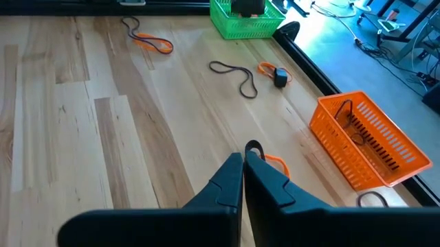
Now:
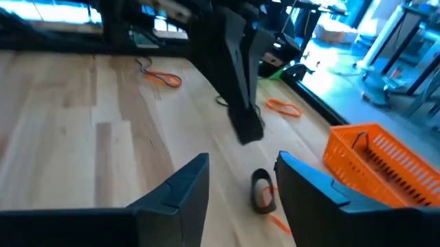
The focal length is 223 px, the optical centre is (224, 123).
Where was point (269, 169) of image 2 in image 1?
[260, 141]
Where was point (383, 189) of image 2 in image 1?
[358, 156]
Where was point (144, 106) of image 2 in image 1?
[138, 77]
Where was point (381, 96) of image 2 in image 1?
[373, 41]
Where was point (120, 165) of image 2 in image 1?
[125, 142]
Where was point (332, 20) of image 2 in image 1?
out of view
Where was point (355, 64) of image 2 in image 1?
[352, 4]
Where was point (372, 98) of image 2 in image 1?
[364, 43]
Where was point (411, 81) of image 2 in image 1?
[406, 24]
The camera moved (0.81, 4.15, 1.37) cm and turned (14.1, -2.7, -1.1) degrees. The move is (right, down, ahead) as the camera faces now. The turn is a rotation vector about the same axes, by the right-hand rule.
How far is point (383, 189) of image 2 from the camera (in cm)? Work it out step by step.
Same point in image 1: (358, 156)
Lens distortion: small
Without the rotation = (358, 156) rotated by (-14.1, 2.7, 1.1) degrees = (382, 221)
Shift in y = 221 - 189 = 32 px
Pixels from centre = 221 - 123 = 98 px
Depth = (focal length * move down - pixels from centre * move ahead) / shift = (223 * 4.15 - 98 * 1.37) / 32 = (925.45 - 134.26) / 32 = 791.19 / 32 = 24.7 cm
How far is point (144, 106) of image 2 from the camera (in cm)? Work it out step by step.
Same point in image 1: (138, 77)
Lens distortion: small
Without the rotation = (138, 77) rotated by (-14.1, 2.7, 1.1) degrees = (152, 131)
Shift in y = 131 - 106 = 25 px
Pixels from centre = 131 - 123 = 8 px
Depth = (focal length * move down - pixels from centre * move ahead) / shift = (223 * 4.15 - 8 * 1.37) / 25 = (925.45 - 10.96) / 25 = 914.49 / 25 = 36.6 cm
